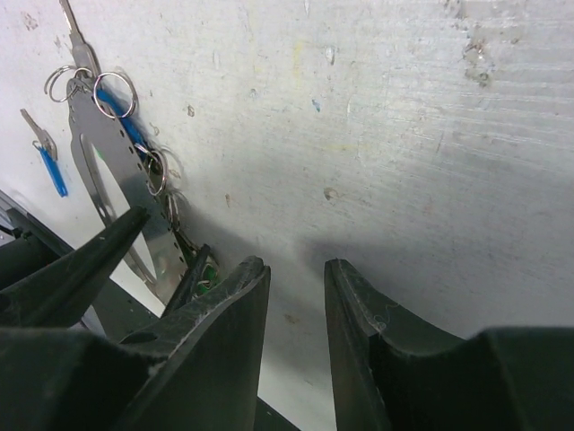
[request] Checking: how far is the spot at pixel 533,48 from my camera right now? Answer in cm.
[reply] 8.0
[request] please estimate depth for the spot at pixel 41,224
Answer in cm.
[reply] 48.7
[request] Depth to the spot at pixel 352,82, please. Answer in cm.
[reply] 11.3
